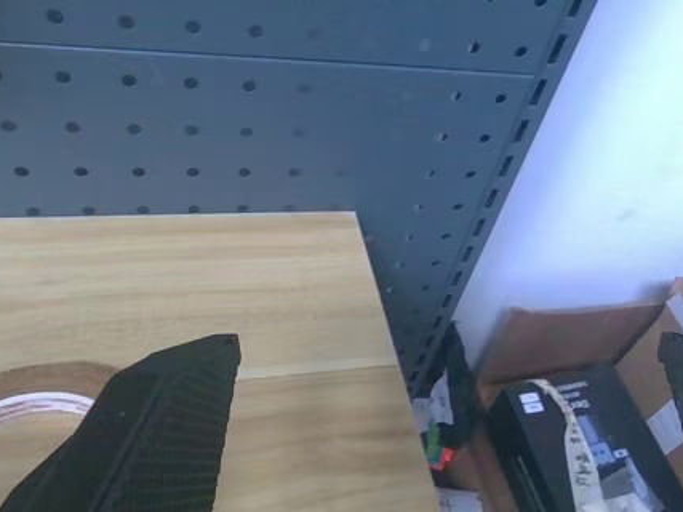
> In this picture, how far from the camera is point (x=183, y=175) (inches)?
Point (x=183, y=175) has a depth from the camera of 12.6 inches.
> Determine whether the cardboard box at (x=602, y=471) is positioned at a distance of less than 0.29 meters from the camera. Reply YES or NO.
NO
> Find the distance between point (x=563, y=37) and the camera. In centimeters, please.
Point (x=563, y=37) sits 30.1 centimeters from the camera.
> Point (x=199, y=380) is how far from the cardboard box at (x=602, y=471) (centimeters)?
Straight-line distance, the cardboard box at (x=602, y=471) to point (x=199, y=380): 72.4 centimeters.
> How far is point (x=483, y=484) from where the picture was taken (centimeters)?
Point (x=483, y=484) sits 78.1 centimeters from the camera.
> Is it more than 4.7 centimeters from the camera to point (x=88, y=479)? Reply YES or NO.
YES
